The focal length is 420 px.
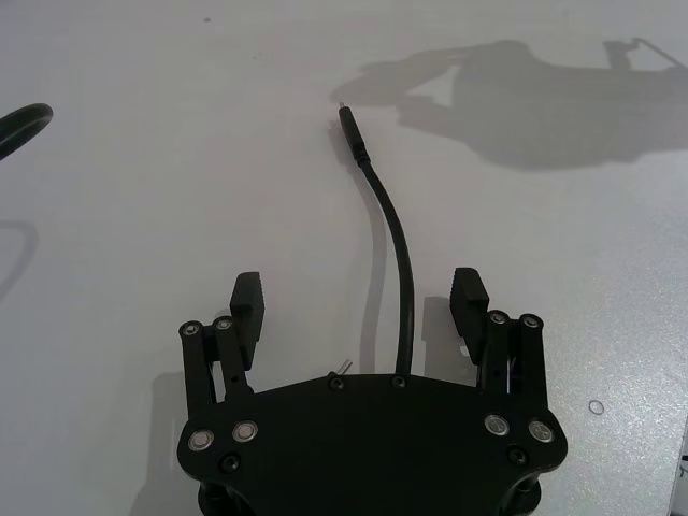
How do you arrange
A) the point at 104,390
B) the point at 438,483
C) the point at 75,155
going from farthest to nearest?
the point at 75,155 > the point at 104,390 > the point at 438,483

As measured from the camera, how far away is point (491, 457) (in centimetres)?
9.4

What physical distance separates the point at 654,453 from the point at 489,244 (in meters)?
0.103

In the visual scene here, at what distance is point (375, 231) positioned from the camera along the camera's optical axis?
215 mm

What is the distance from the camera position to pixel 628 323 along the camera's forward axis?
7.06 inches

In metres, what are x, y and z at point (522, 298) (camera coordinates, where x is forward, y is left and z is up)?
(0.189, -0.081, -0.017)

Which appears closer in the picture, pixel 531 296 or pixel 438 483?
pixel 438 483

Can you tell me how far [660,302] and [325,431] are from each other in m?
0.167

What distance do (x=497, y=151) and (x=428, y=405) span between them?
0.580ft

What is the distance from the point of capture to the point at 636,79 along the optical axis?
26.5 centimetres

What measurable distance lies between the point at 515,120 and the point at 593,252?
9.6cm

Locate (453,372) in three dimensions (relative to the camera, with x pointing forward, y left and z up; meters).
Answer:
(0.174, -0.045, -0.046)

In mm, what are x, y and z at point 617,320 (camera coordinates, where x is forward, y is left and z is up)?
(180, -118, -26)

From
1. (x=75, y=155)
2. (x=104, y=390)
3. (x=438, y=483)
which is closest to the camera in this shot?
(x=438, y=483)

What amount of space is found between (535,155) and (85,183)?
0.258 meters

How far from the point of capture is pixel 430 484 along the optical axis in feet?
0.293

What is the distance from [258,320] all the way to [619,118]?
237 millimetres

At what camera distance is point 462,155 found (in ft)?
0.784

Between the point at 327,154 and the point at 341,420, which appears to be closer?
the point at 341,420

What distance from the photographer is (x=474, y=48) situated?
0.965 ft

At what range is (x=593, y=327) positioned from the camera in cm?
17.9

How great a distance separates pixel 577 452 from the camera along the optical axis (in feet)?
0.500

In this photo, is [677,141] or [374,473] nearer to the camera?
[374,473]
